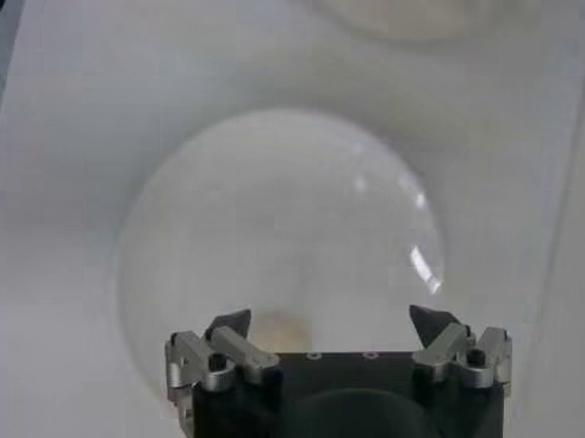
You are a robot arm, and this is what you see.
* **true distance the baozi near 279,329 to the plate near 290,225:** 10 centimetres
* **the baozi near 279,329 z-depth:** 38 centimetres
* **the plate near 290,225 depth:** 38 centimetres
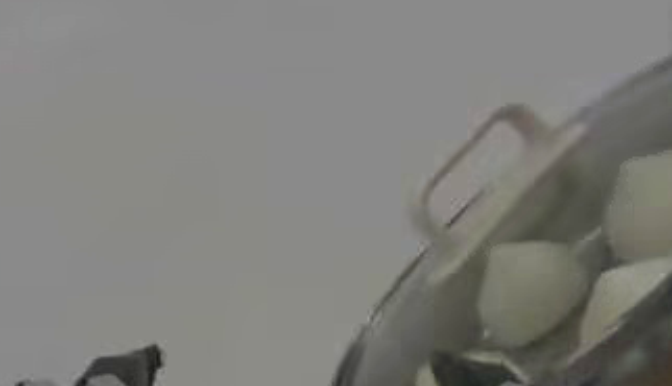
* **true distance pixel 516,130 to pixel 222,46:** 31 centimetres
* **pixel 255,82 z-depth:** 69 centimetres
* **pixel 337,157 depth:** 69 centimetres
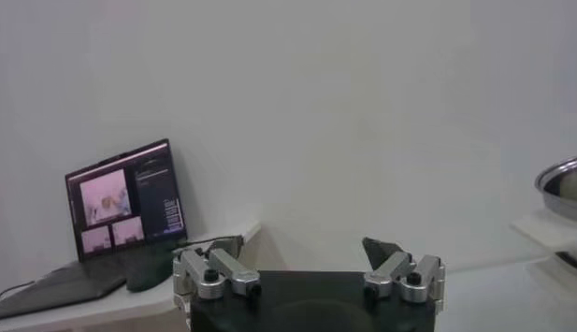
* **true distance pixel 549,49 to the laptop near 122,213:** 102 centimetres
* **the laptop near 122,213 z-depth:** 83 centimetres
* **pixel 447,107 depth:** 61 centimetres
